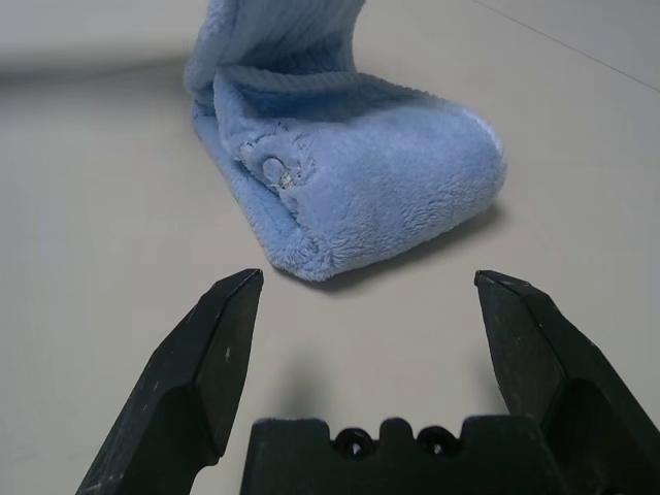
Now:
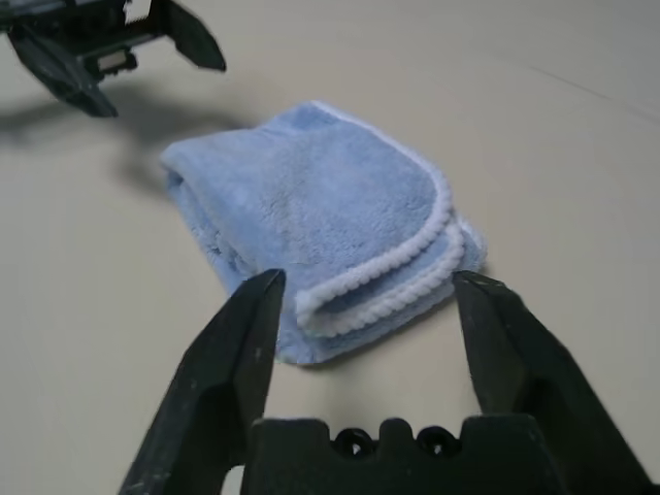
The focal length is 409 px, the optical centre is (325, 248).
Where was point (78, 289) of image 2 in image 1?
[85, 219]
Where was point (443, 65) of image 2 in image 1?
[469, 38]
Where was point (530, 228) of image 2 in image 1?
[546, 202]
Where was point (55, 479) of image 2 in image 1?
[56, 396]
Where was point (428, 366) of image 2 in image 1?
[436, 323]
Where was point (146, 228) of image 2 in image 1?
[158, 167]
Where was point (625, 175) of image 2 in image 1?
[645, 161]
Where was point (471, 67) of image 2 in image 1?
[497, 42]
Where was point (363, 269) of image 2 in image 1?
moved
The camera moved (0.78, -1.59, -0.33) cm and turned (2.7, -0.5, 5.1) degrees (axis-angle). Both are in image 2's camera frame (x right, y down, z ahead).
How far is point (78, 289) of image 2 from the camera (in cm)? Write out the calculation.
Match in image 1: (85, 219)
Lens distortion: small
With the camera's turn undone = (85, 219) rotated by (-2.7, 0.5, -5.1) degrees = (89, 260)
Shift in y = 260 − 289 = -29 px
Pixels from centre = 260 − 248 = 12 px
Depth = (focal length × move down − pixels from centre × move ahead) ÷ shift = (409 × (-1.59) − 12 × (-0.33)) ÷ (-29) = (-650.31 − (-3.96)) ÷ (-29) = -646.35 ÷ (-29) = 22.3 cm
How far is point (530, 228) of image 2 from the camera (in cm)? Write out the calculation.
Match in image 1: (546, 202)
Lens distortion: small
With the camera's turn undone = (546, 202) rotated by (-2.7, 0.5, -5.1) degrees = (545, 202)
Shift in y = 202 − 228 = -26 px
Pixels from centre = 202 − 248 = -46 px
Depth = (focal length × move down − pixels from centre × move ahead) ÷ shift = (409 × (-1.59) − (-46) × (-0.33)) ÷ (-26) = (-650.31 − 15.18) ÷ (-26) = -665.49 ÷ (-26) = 25.6 cm
